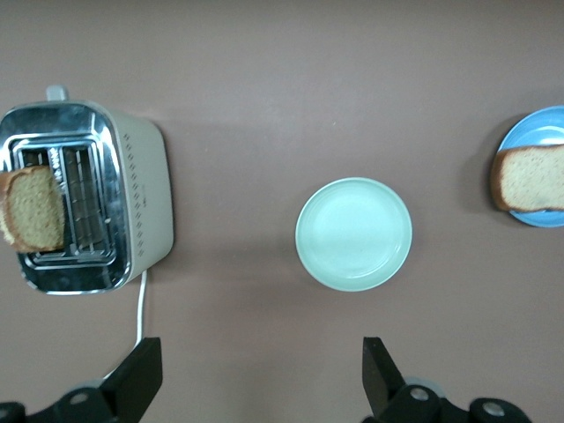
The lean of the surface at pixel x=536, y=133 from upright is 79 deg.
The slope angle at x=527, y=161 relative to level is 9 deg.
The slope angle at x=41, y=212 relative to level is 80 deg.
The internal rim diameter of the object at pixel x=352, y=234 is 0.187 metres.
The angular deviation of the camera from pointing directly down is 8 deg.
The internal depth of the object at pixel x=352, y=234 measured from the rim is 0.014 metres.
